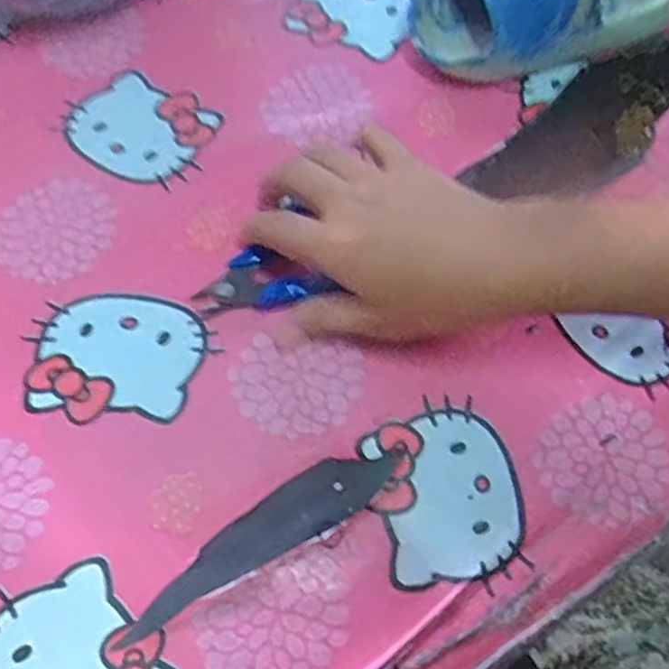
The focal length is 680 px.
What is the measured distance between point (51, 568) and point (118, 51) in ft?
1.02

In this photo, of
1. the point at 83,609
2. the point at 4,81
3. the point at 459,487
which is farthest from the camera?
the point at 4,81

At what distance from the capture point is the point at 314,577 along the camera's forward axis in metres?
0.30

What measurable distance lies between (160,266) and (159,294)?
0.02m

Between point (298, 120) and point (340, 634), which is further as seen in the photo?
point (298, 120)

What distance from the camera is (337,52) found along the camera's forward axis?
43.8cm

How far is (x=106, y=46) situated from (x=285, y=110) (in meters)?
0.12

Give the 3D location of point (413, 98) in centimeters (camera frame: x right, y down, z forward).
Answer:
(4.8, -14.6, 42.6)

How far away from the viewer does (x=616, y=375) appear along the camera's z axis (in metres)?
0.35

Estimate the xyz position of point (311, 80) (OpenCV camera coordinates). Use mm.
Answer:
(-14, -158, 426)

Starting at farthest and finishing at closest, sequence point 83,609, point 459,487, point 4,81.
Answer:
point 4,81, point 459,487, point 83,609

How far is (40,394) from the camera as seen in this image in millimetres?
330

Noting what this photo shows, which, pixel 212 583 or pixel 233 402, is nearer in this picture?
pixel 212 583

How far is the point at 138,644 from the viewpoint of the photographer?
28.7cm

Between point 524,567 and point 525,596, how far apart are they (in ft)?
0.04

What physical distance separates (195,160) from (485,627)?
0.947ft

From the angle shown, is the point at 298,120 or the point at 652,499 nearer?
the point at 652,499

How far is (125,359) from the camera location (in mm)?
341

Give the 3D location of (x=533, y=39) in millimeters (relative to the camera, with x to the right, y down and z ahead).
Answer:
(119, -177, 417)

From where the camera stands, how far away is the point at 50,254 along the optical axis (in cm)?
36.2

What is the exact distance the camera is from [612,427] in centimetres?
34.0

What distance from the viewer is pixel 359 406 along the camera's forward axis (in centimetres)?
33.8

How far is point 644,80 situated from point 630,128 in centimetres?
3.6
